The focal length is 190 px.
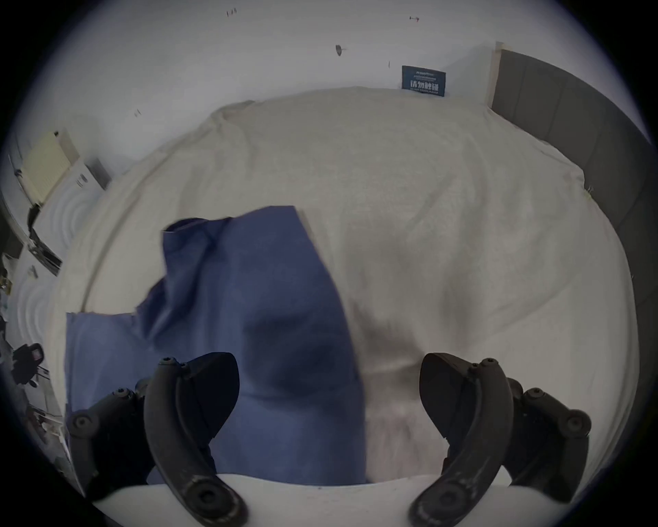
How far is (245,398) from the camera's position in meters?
0.099

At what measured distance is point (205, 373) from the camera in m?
0.091

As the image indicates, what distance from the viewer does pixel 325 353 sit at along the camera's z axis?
11.0 centimetres

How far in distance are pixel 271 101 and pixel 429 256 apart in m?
0.674

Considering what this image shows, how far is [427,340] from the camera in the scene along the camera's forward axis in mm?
105

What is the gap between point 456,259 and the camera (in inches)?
5.03

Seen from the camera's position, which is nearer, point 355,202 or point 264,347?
point 264,347

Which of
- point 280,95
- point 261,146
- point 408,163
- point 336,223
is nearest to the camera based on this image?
point 336,223

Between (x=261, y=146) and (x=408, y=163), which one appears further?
(x=261, y=146)

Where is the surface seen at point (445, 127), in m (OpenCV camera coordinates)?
(0.215, -0.253, 0.261)

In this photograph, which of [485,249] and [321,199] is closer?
[485,249]

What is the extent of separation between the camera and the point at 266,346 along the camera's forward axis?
4.55 inches

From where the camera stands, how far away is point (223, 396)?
10.2cm

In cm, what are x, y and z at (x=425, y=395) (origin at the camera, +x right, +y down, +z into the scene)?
(5.6, 7.6, 8.7)

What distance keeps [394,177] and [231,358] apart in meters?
0.227

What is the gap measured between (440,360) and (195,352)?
19.0 centimetres

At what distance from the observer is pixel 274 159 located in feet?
0.778

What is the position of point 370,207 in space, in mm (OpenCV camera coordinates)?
(37, -49, 164)

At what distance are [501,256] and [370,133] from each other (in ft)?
0.809

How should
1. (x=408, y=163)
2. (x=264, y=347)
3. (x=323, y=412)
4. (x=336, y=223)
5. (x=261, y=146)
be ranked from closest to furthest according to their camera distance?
(x=323, y=412), (x=264, y=347), (x=336, y=223), (x=408, y=163), (x=261, y=146)

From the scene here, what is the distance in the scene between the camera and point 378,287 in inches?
4.97

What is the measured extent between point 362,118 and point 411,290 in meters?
0.333

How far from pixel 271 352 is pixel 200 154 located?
16.45 inches
